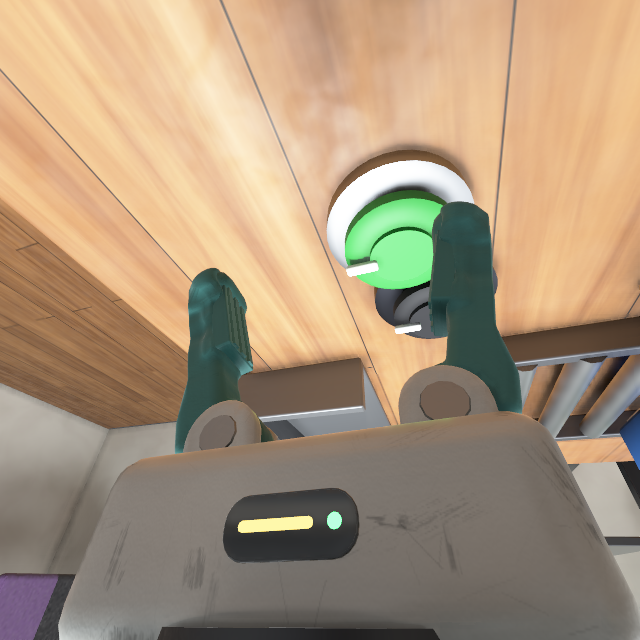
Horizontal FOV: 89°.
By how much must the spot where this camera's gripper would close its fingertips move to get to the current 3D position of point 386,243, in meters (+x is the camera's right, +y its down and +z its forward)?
(0.040, -0.028, 0.089)

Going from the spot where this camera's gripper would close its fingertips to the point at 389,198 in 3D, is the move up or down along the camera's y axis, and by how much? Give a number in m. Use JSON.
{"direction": "up", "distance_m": 0.052}

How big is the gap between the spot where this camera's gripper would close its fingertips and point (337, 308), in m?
0.21

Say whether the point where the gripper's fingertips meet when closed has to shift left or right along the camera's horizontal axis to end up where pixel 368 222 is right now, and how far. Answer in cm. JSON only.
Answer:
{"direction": "right", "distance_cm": 2.7}

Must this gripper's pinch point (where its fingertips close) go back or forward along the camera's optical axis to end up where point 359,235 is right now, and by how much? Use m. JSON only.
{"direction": "forward", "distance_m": 0.090}

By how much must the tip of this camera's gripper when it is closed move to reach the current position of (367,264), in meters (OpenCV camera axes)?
(0.029, -0.016, 0.100)

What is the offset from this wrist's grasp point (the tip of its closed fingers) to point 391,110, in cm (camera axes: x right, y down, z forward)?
(3.8, -9.9, 6.7)

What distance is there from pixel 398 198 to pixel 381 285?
0.07 metres

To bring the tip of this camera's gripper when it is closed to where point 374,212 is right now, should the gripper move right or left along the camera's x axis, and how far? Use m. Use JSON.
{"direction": "right", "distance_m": 0.030}

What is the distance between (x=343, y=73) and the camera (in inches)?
6.87

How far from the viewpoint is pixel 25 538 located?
7.570 ft

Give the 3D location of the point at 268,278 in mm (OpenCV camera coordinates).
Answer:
(-47, -38, 297)

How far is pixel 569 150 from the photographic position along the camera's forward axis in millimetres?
202

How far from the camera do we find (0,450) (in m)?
2.26

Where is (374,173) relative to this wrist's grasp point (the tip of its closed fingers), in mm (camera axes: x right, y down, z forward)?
(30, -69, 81)

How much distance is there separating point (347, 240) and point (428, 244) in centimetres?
5.3

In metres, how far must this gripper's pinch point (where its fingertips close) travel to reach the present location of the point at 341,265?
0.14

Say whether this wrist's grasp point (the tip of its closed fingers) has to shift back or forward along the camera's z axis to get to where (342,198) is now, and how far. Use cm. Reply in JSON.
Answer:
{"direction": "forward", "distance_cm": 9.5}

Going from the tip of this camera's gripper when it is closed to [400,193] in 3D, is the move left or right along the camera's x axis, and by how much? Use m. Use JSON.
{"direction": "right", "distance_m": 0.046}

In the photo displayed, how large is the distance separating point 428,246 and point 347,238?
0.05 meters
